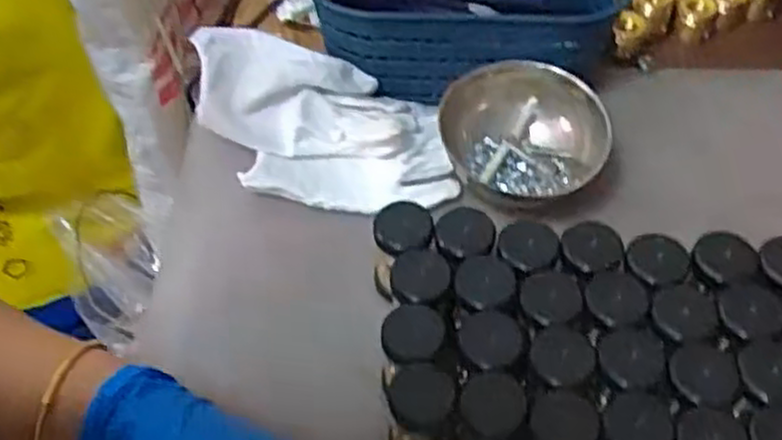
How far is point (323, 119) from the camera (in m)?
0.515
